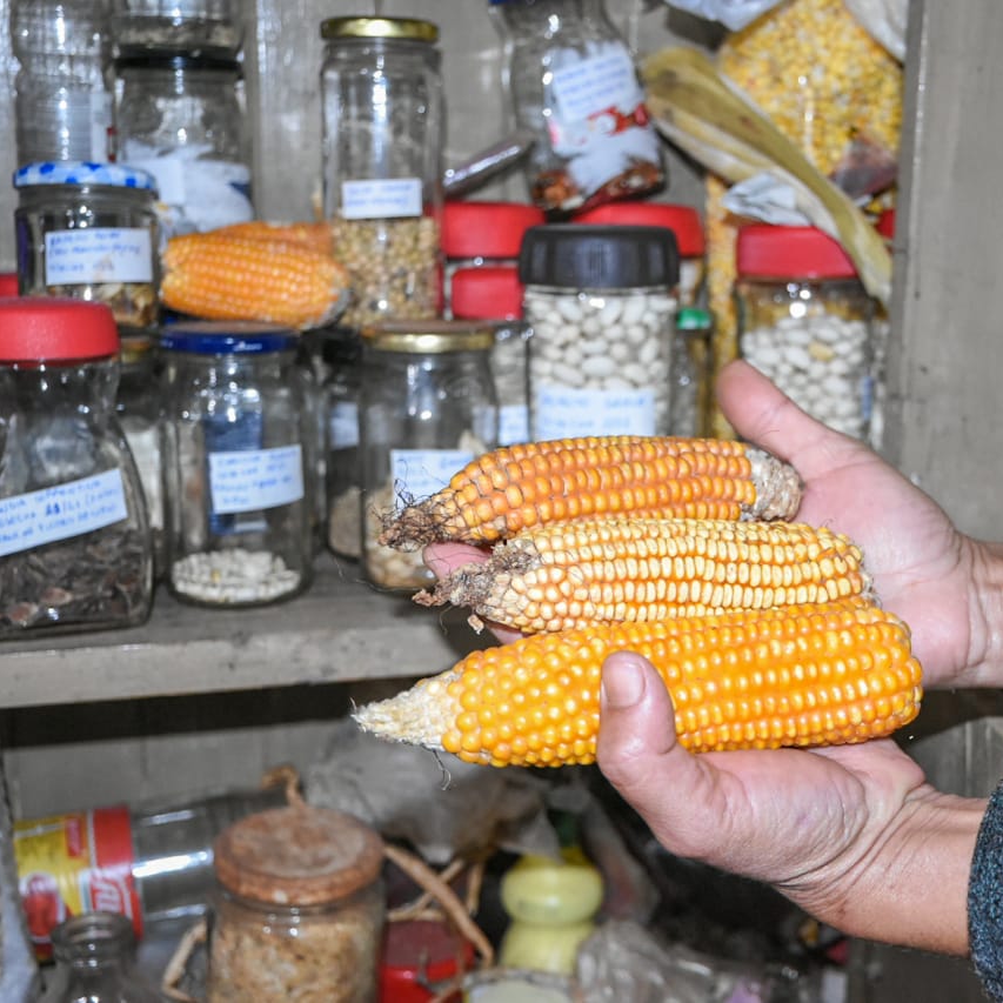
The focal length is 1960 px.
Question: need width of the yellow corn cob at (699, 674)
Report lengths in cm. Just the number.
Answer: 4.6

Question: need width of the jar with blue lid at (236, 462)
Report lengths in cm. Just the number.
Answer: 7.0

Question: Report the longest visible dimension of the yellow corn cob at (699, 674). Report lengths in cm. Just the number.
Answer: 21.0

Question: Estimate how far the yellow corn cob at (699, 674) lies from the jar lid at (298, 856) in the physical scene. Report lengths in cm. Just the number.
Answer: 33.0

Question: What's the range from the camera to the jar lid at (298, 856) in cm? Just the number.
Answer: 96.9

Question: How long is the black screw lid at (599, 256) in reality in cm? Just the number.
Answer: 7.6

